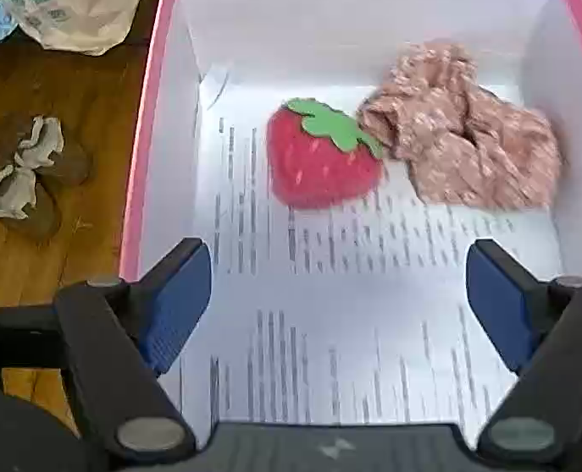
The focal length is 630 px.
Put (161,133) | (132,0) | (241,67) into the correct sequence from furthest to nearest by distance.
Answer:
(132,0)
(241,67)
(161,133)

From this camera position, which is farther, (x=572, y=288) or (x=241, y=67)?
(x=241, y=67)

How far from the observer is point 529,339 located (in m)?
0.110

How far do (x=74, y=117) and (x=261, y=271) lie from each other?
3.257 feet

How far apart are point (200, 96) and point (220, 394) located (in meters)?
0.172

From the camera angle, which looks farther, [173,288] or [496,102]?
[496,102]

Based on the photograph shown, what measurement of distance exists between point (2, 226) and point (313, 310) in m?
0.962

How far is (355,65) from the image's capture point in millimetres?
356

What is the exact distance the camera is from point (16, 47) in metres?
1.282

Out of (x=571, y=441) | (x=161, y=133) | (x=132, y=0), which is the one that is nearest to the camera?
(x=571, y=441)

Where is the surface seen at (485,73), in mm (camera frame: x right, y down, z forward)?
(117, -96, 358)

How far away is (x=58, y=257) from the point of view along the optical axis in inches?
42.82

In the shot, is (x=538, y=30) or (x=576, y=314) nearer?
(x=576, y=314)

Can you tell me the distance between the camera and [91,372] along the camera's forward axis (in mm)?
82

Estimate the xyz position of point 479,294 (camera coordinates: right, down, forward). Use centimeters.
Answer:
(4.3, 1.5, 14.3)

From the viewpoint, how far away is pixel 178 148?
31.3 centimetres

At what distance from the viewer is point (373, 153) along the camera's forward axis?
32.2 centimetres

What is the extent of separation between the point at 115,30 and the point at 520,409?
108.9cm

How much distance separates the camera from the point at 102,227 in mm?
1112

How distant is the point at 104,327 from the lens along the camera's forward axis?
96mm

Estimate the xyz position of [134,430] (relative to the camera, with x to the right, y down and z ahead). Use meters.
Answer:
(-0.018, 0.023, 0.068)

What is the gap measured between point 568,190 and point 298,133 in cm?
14.6

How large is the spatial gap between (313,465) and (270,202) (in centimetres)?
29.5
